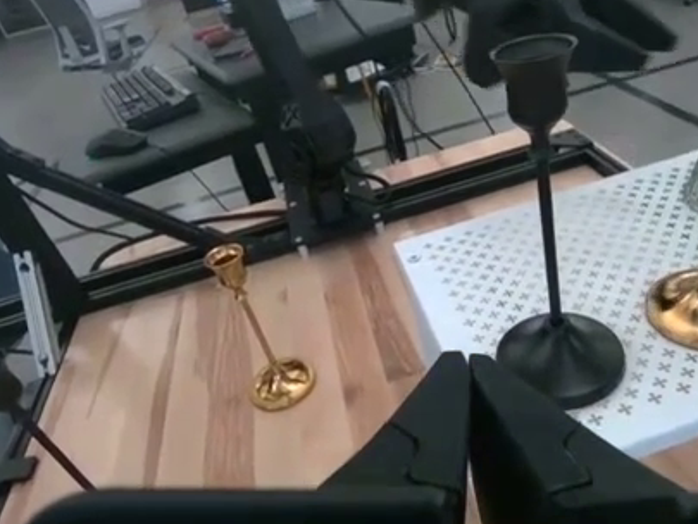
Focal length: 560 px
Looking at this photo, what's the depth of the surface at (679, 152) in cm? Round it. Just the number. 238
The surface at (218, 87) and the surface at (338, 385): which is further from the camera? surface at (218, 87)
Based on this photo, what's the distance between the surface at (679, 152) and the surface at (293, 369) in cm? Round it. Just the number. 246
What depth does the camera see the surface at (119, 342) at in cm? Round it. Just the number. 72
Let me know the depth of the surface at (498, 162). Measure in cm. Round it. Just the number. 82
